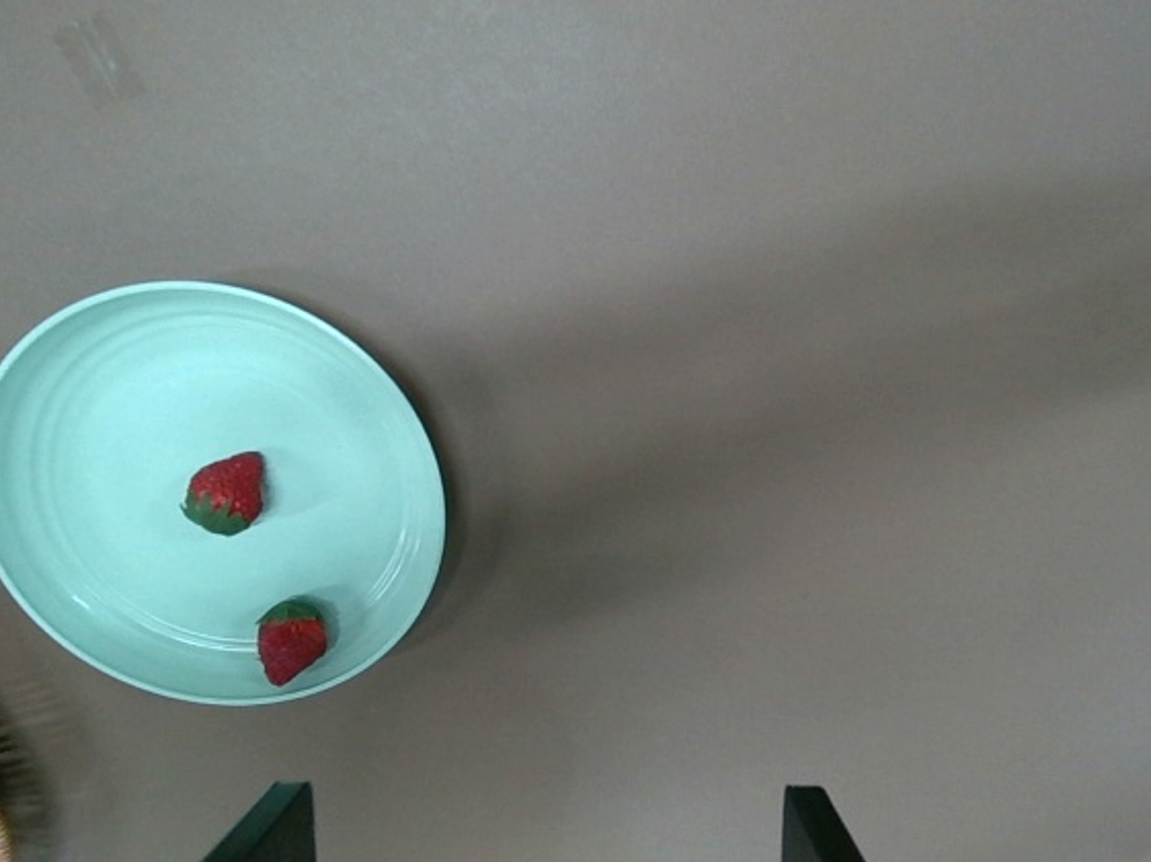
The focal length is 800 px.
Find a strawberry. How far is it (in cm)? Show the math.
Pixel: (222, 501)
Opposite edges: (223, 460), (223, 534)
Apparent size = 534 - 460 = 74 px
Actual size: about 3.2 cm
Depth = focal length * actual size / apparent size = 800 * 3.2 / 74 = 34.6 cm
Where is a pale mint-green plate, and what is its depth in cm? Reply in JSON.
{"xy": [150, 380], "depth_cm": 34.6}
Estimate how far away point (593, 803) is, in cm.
45.7
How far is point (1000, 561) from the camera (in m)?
0.432
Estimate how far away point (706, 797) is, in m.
0.465
